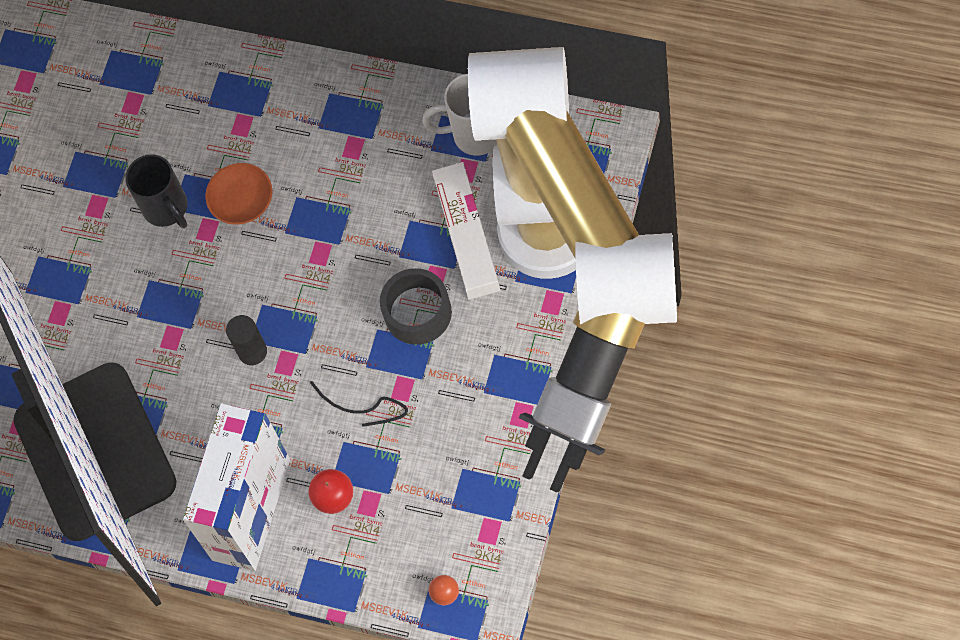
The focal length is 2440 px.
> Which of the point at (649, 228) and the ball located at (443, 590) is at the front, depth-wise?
The ball located at (443, 590), I think.
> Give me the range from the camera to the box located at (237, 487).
311 cm, roughly.
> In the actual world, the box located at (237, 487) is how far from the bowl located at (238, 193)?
My estimate is 54 cm.
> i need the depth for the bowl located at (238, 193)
Close to 347 cm.
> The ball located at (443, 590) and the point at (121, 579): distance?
roughly 102 cm
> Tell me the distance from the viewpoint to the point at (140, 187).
It's roughly 345 cm from the lens.
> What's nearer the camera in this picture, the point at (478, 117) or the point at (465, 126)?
Going with the point at (478, 117).
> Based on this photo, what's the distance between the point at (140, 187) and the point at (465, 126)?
Approximately 47 cm.
